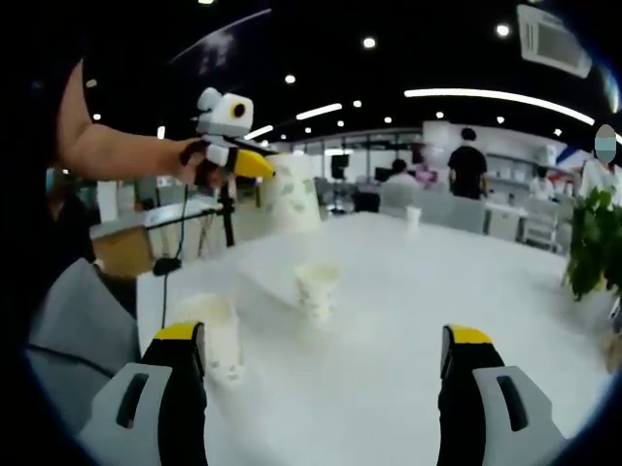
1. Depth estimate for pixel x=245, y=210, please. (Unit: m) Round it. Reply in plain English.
The distance from the camera to pixel x=245, y=210 is 5.22 metres.
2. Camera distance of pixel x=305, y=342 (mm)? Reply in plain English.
From where the picture was taken, pixel x=305, y=342 is about 279 millimetres away.
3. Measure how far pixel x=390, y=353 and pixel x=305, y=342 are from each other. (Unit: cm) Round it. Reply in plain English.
The straight-line distance between pixel x=390, y=353 and pixel x=305, y=342 is 13 centimetres.
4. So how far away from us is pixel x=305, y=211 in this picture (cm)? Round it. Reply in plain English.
The camera sees pixel x=305, y=211 at a depth of 21 centimetres.
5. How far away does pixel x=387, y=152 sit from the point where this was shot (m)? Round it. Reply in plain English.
In this image, the depth of pixel x=387, y=152 is roughly 4.98 metres.
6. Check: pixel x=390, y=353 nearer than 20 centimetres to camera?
No.
